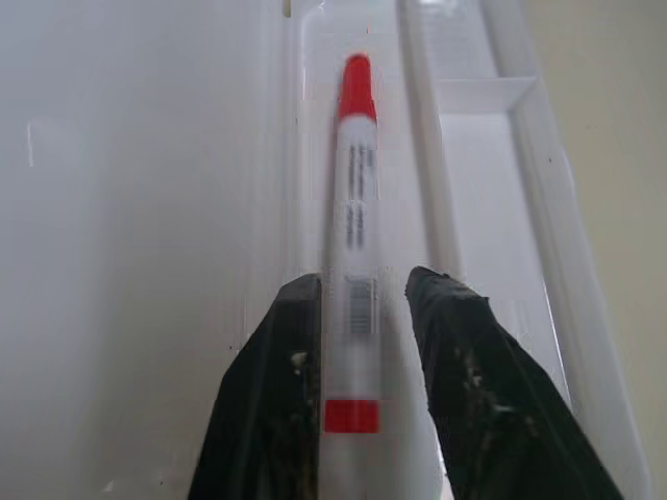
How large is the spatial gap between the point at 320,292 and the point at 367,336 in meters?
0.021

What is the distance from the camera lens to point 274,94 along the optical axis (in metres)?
0.146

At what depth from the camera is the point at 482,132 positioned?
0.481 ft

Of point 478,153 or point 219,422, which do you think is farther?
point 478,153

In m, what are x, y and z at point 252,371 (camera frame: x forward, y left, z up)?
(0.067, 0.013, -0.019)

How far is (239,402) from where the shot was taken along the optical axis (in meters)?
0.062

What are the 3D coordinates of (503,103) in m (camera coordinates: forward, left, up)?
(0.151, -0.062, 0.055)

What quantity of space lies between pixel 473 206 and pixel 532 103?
0.166 feet

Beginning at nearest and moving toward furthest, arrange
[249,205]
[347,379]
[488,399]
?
[488,399]
[347,379]
[249,205]

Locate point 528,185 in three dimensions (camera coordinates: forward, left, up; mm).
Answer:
(141, -67, 23)

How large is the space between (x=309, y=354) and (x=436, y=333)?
25 millimetres

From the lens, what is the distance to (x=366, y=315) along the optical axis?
0.111 meters

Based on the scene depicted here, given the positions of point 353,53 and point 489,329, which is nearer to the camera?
point 489,329

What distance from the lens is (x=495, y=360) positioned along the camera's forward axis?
2.54 inches

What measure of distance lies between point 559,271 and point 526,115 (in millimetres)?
60

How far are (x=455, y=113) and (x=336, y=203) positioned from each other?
5.9 centimetres

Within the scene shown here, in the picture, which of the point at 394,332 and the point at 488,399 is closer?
the point at 488,399

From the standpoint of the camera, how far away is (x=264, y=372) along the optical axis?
0.066 meters

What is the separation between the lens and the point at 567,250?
0.133 metres

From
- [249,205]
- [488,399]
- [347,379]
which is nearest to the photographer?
[488,399]

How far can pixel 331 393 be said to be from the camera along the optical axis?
0.336 ft

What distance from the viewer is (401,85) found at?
0.493 feet

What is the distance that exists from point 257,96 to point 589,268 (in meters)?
0.125
